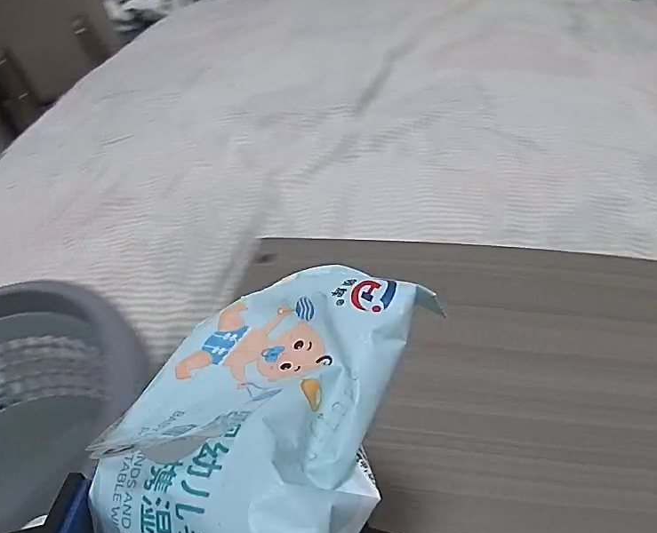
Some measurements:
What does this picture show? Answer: A light blue packet with a cartoon baby on it is seen up close, with a grey basket to the left and a brown panel and pale cloth behind it.
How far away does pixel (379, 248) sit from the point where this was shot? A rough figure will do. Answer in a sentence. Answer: It's about 30 centimeters away.
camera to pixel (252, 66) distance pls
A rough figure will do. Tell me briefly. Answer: About 83 centimeters from the camera.
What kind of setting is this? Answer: It looks like an indoor space with a large pale cloth spread out beside a flat brown surface.
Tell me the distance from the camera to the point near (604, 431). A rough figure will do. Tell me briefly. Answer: 19 centimeters from the camera.
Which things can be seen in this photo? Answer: Wipes packet, grey basket, brown board-like surface, pale cloth
